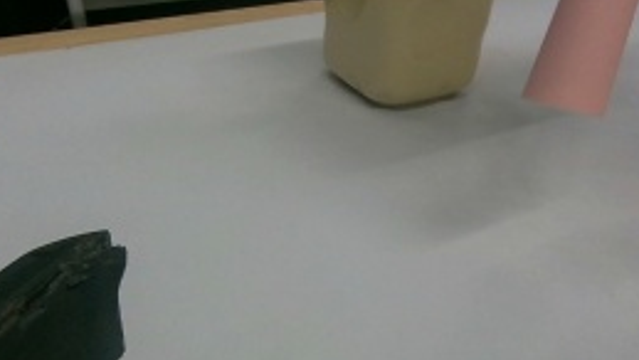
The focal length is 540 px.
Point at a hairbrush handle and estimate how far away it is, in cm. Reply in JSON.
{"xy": [588, 23], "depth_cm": 18.5}
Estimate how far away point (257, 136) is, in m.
0.297
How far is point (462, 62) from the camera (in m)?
0.331
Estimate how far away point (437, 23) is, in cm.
30.1
